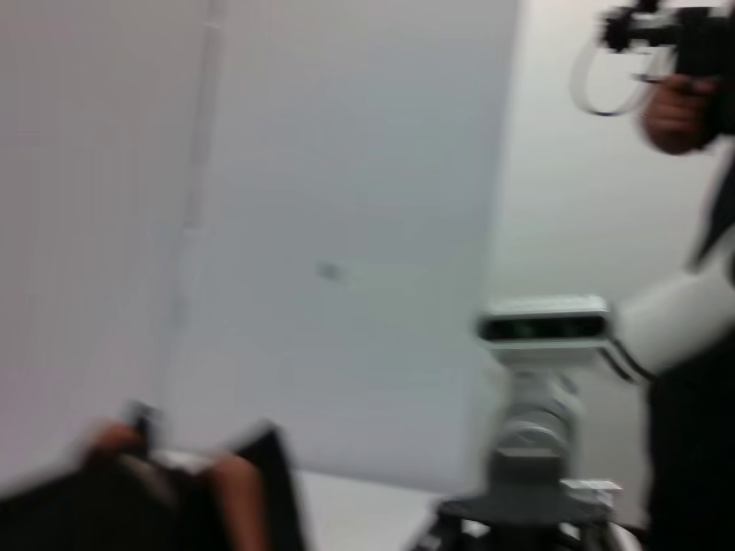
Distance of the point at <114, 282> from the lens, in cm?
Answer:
Looks like 82.0cm.
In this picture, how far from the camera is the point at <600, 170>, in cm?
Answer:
About 159.4cm.
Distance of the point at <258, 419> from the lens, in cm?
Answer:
Close to 91.1cm.
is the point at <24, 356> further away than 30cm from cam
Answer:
yes
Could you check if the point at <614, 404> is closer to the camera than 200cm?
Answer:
yes
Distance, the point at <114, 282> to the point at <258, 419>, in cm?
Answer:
~25.3cm
